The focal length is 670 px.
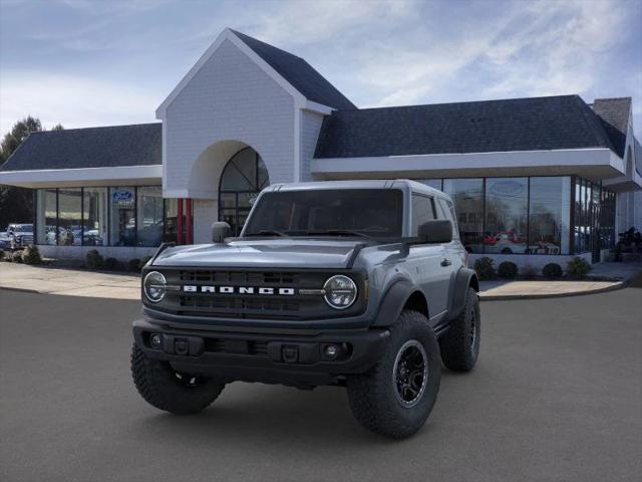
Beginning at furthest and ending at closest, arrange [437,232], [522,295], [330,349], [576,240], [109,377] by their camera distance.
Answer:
[576,240]
[522,295]
[109,377]
[437,232]
[330,349]

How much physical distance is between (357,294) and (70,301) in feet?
41.3

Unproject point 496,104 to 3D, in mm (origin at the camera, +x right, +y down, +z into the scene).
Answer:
(5710, -4434, 22000)

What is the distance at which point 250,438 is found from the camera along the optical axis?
5297 mm

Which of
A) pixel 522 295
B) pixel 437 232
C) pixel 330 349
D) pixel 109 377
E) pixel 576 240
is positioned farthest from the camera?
pixel 576 240

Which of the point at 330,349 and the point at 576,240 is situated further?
the point at 576,240

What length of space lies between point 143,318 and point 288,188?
6.76 feet

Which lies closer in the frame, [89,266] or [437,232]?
[437,232]

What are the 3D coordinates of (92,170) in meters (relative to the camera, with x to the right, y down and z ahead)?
(-9.18, -2.85, 27.14)

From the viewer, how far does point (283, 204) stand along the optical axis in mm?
6723

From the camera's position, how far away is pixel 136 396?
21.9ft

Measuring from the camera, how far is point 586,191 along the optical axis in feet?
81.4

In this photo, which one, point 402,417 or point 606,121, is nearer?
point 402,417

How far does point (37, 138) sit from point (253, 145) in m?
13.9

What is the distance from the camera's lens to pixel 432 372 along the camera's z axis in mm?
5566

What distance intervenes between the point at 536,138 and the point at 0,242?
27910 mm

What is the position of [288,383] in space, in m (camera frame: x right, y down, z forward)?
(-0.24, 1.03, 4.90)

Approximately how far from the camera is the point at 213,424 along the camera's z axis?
18.7 feet

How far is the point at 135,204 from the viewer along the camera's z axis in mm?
28219

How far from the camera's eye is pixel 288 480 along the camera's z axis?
441cm

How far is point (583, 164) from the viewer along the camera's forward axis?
1966cm

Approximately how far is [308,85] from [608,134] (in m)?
11.1

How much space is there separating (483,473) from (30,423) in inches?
149
